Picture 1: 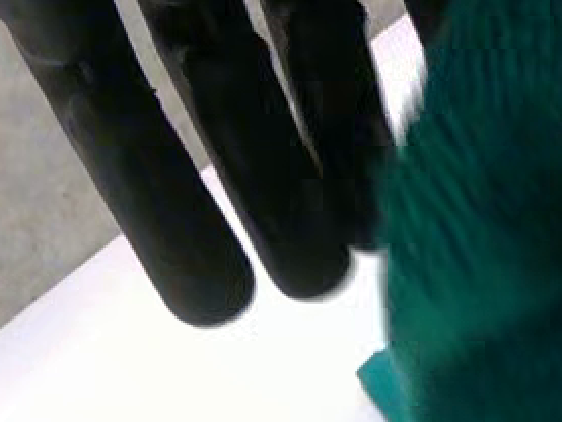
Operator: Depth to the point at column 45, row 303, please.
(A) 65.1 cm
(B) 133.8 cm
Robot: (A)
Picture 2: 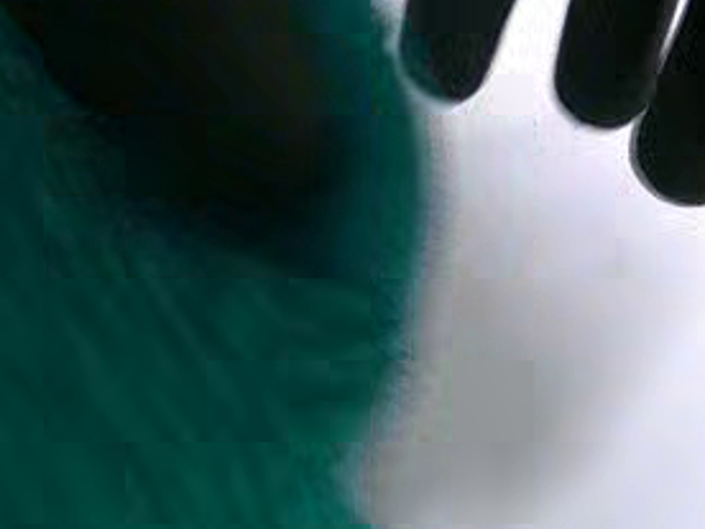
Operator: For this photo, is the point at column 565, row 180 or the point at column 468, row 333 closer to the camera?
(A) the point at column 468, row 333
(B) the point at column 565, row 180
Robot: (A)
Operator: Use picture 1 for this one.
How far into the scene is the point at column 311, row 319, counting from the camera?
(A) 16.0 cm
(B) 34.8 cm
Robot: (B)
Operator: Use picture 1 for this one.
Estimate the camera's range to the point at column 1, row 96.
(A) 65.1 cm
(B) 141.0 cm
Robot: (A)
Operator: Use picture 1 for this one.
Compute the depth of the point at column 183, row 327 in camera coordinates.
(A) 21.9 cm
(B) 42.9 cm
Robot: (B)
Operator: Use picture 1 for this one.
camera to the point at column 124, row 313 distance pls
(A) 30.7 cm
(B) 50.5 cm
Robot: (B)
